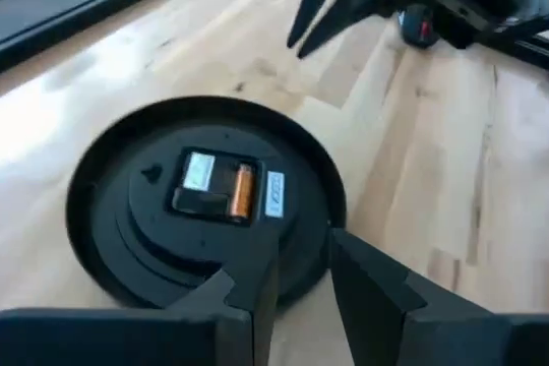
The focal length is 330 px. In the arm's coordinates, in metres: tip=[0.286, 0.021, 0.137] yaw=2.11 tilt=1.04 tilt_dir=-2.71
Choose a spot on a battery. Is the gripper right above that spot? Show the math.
Battery: pixel (240, 191)
Where the gripper would land: (249, 349)
Offset right in the picture: about -0.017 m
Offset up in the picture: about 0.099 m
Picture right, in the arm's axes = (cos(yaw), sin(yaw)) = (cos(2.11), sin(2.11)) = (-0.513, 0.858)
Picture up, in the arm's axes = (-sin(yaw), cos(yaw)) = (-0.858, -0.513)
Move = offset right * picture right + offset up * picture up = -0.017 * (-0.513, 0.858) + 0.099 * (-0.858, -0.513) = (-0.076, -0.065) m
Goal = tip + move = (0.286, 0.021) + (-0.076, -0.065) = (0.210, -0.044) m
Distance to move = sqrt((-0.076)^2 + (-0.065)^2) = 0.100 m
Lined up (within 0.02 m)? 0.100 >= 0.02, so no
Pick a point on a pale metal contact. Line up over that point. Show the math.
Pale metal contact: pixel (195, 170)
Where the gripper would land: (249, 349)
Offset right in the picture: about -0.053 m
Offset up in the picture: about 0.116 m
Picture right, in the arm's axes = (cos(yaw), sin(yaw)) = (cos(2.11), sin(2.11)) = (-0.513, 0.858)
Picture up, in the arm's axes = (-sin(yaw), cos(yaw)) = (-0.858, -0.513)
Move = offset right * picture right + offset up * picture up = -0.053 * (-0.513, 0.858) + 0.116 * (-0.858, -0.513) = (-0.072, -0.105) m
Goal = tip + move = (0.286, 0.021) + (-0.072, -0.105) = (0.214, -0.084) m
Distance to move = sqrt((-0.072)^2 + (-0.105)^2) = 0.127 m
Lined up to begin with (within 0.02 m)? 0.127 >= 0.02, so no
